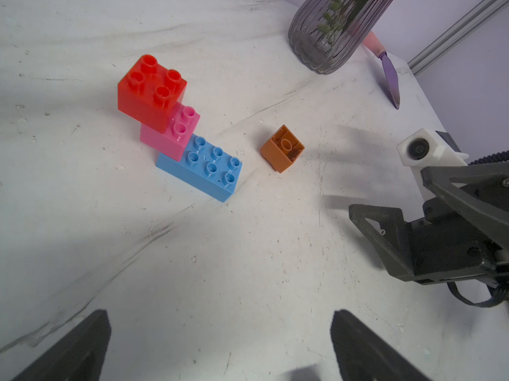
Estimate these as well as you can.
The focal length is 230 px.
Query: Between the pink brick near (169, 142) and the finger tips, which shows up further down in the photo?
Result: the finger tips
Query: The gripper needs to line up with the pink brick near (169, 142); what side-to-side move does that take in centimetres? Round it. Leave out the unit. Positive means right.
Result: -4
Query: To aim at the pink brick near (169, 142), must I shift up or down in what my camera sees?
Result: up
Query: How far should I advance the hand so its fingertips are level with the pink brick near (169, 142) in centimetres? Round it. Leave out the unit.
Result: 9
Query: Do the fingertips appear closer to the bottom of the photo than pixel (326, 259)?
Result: yes
